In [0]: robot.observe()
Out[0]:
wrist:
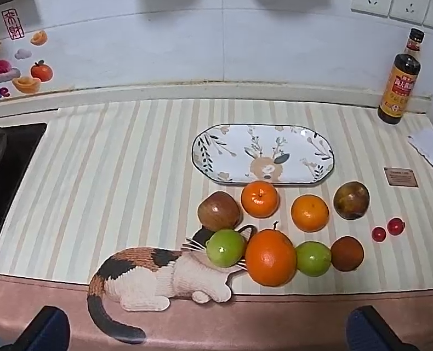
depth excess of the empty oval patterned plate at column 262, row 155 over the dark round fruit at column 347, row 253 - 185 millimetres
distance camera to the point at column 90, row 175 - 646 millimetres
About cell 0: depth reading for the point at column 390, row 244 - 532 millimetres
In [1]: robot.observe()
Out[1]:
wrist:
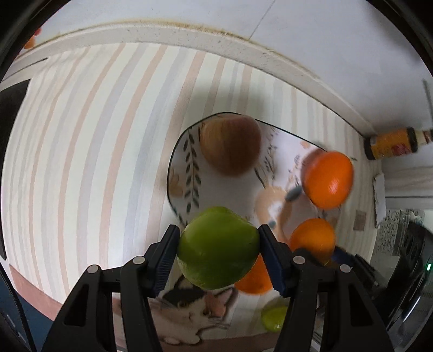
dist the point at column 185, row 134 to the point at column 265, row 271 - 175 millimetres
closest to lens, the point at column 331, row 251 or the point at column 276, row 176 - the point at column 331, row 251
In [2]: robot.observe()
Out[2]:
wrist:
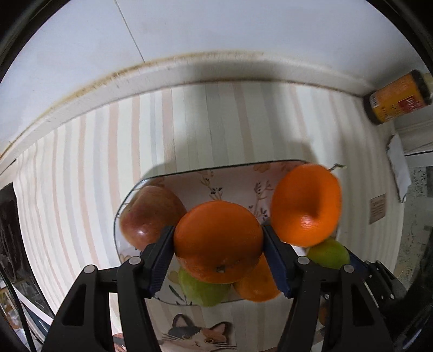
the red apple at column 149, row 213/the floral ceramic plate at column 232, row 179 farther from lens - the floral ceramic plate
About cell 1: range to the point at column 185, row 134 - 169 millimetres
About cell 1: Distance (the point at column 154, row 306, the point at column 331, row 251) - 236 millimetres
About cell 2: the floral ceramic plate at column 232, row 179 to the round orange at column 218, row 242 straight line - 98 millimetres
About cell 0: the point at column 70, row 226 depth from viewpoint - 568 millimetres
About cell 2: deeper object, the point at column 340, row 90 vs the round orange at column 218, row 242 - the point at column 340, row 90
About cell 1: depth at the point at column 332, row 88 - 224 millimetres
